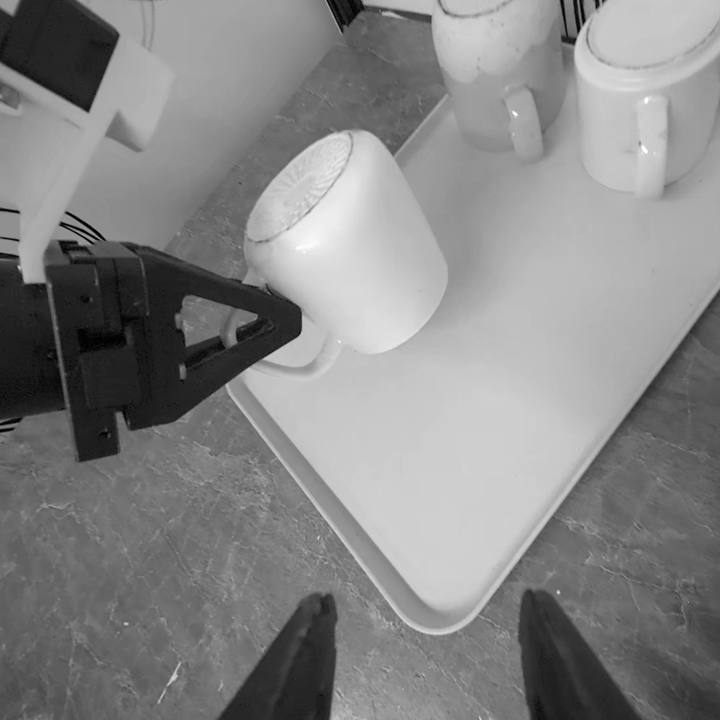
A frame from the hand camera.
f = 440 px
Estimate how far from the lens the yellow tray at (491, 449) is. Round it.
approximately 11 in

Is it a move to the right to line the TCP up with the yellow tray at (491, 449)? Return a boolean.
true

